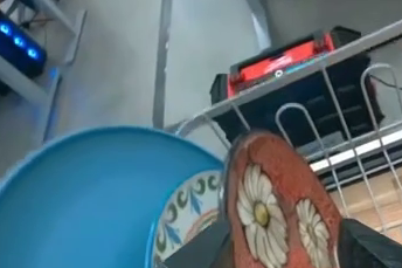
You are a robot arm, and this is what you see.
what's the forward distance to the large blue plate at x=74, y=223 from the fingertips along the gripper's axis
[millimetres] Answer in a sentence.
The approach depth from the fingertips to the large blue plate at x=74, y=223 is about 92mm.
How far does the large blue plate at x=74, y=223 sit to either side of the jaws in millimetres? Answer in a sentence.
The left-right offset of the large blue plate at x=74, y=223 with respect to the end effector is 111mm to the left.
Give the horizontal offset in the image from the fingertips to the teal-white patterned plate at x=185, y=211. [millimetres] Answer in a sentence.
For the fingers to line up with the teal-white patterned plate at x=185, y=211, the hand should shift 54mm to the left.
